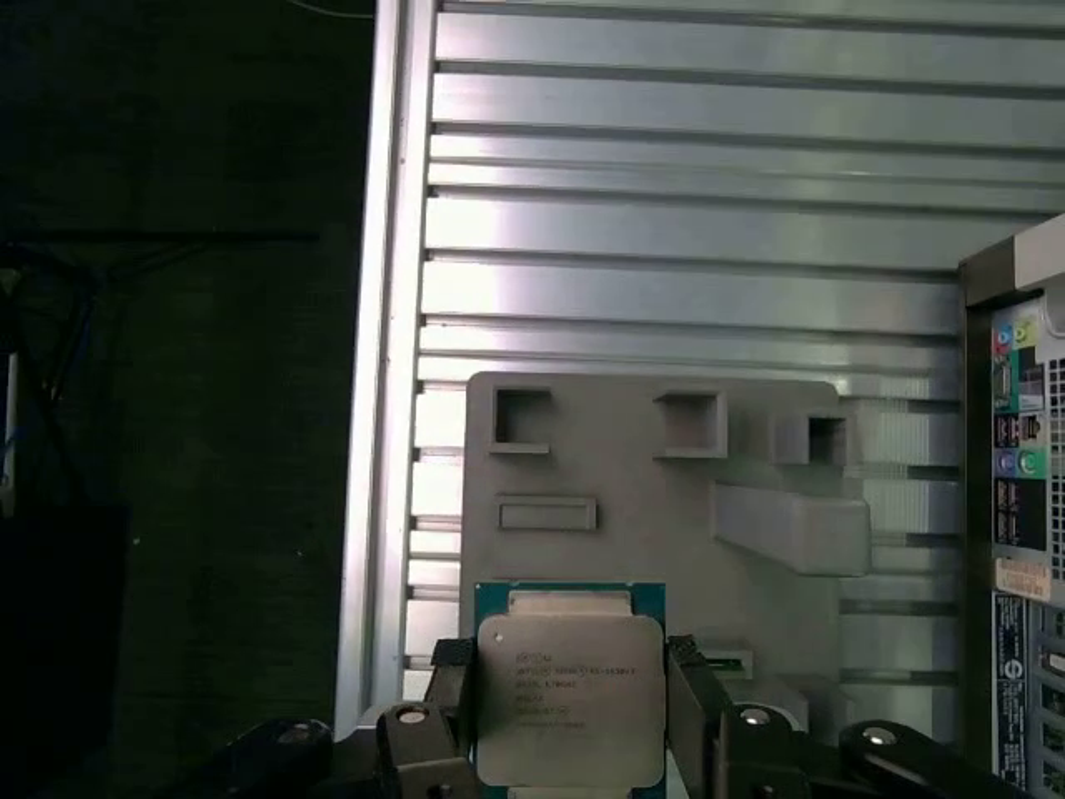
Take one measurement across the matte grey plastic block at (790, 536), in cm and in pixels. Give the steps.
True size ≈ 2.8 cm
Edges: (787, 567), (795, 494)
Size in pixels = √((795 - 787)² + (567 - 494)²) = 73 px
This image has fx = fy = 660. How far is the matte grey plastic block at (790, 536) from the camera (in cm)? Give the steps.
Depth = focal length × true size / size in pixels = 660 × 2.8 / 73 = 25.3 cm
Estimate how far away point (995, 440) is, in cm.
37.2
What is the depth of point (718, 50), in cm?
40.8
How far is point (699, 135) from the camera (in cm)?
40.5
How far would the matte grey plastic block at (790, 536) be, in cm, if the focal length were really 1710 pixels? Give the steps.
Depth = focal length × true size / size in pixels = 1710 × 2.8 / 73 = 65.6 cm
